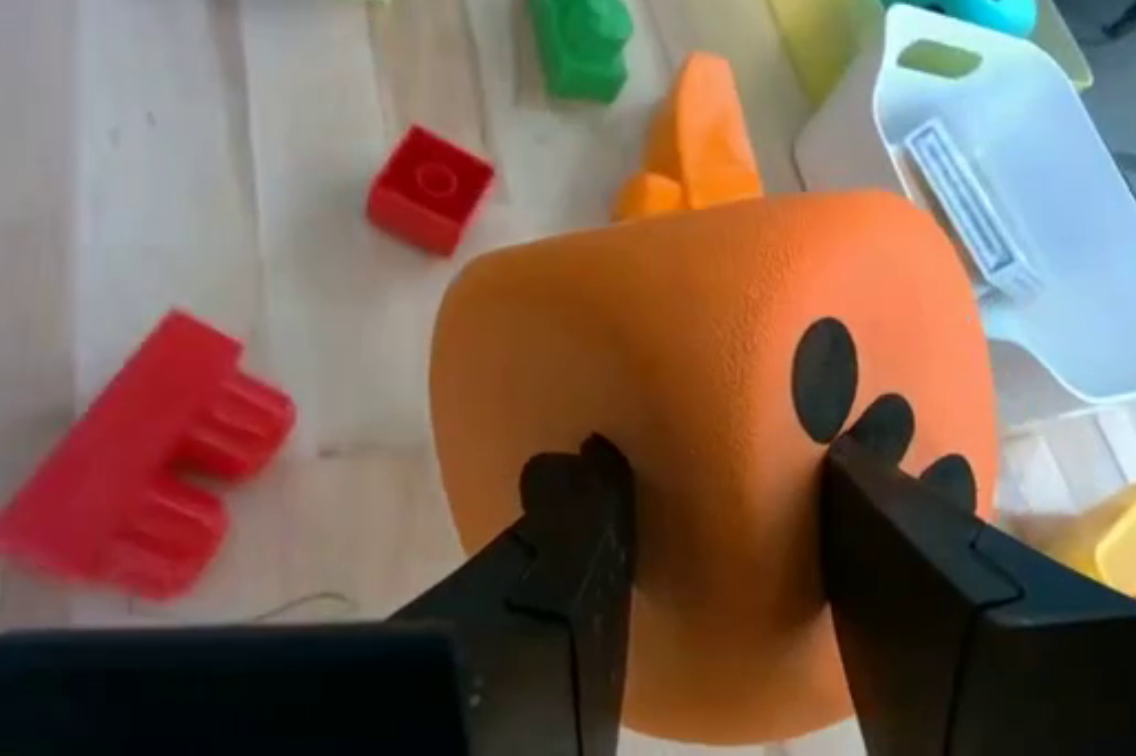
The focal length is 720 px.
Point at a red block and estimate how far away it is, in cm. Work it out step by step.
Position in the image: (109, 521)
Edge pixels: (83, 421), (221, 537)
Size in the image = sqrt((221 - 83)^2 + (537 - 421)^2) = 180 px
Physical size: about 3.9 cm
Distance from the camera = focal length * physical size / size in the image = 720 * 3.9 / 180 = 15.6 cm
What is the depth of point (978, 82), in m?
0.380
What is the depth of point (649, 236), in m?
0.104
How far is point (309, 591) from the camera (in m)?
0.193
